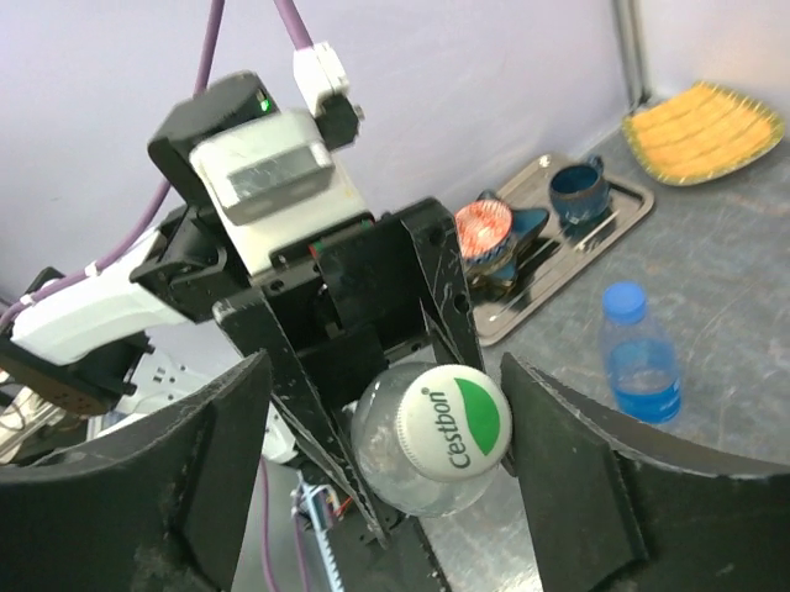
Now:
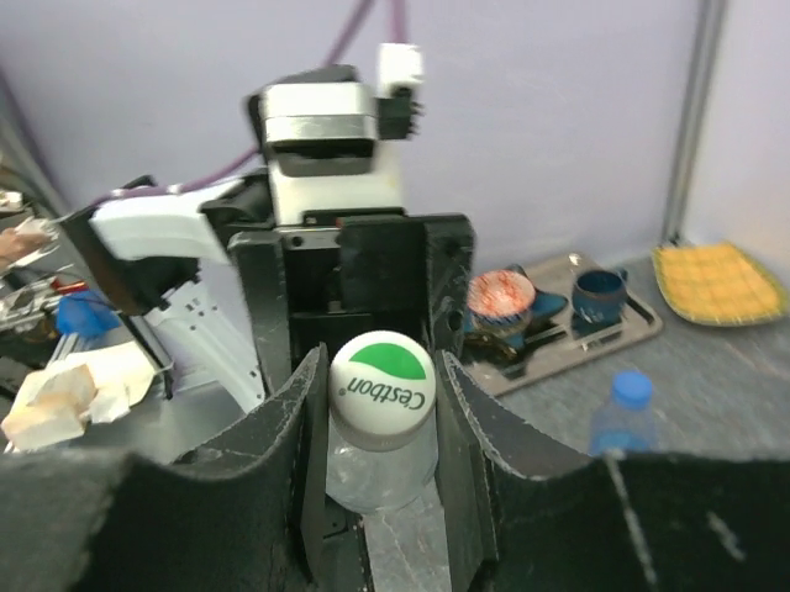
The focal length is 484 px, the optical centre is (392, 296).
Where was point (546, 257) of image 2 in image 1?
[516, 169]
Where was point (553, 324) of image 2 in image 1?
[542, 240]
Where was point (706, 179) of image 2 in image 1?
[655, 21]
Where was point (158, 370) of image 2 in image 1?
hidden
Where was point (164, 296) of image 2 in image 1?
[126, 380]
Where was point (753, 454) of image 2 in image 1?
[785, 306]
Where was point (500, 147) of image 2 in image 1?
[421, 76]
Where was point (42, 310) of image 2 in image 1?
hidden
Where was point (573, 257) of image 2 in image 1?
[543, 159]
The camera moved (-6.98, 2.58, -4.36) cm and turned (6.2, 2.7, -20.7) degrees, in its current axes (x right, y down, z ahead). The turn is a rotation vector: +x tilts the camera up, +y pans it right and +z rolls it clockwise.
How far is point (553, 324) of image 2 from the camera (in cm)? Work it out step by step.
Same point in image 1: (542, 240)
Lens distortion: small
Corrected for the turn = (542, 240) rotated by (-6.2, -2.7, 20.7) degrees = (518, 344)
Parallax in x = 518 - 553 = -35 px
Pixels from centre = 518 - 392 = 126 px
Depth = (focal length * move right - pixels from centre * move ahead) / parallax = (484 * (-6.98) - 126 * (-4.36)) / (-35) = (-3378.32 - (-549.36)) / (-35) = -2828.96 / (-35) = 80.8 cm
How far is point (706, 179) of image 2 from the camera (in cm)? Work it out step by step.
Same point in image 1: (655, 21)
Lens distortion: small
Corrected for the turn = (655, 21) rotated by (-6.2, -2.7, 20.7) degrees = (681, 189)
Parallax in x = 681 - 706 = -25 px
Pixels from centre = 681 - 392 = 289 px
Depth = (focal length * move right - pixels from centre * move ahead) / parallax = (484 * (-6.98) - 289 * (-4.36)) / (-25) = (-3378.32 - (-1260.04)) / (-25) = -2118.28 / (-25) = 84.7 cm
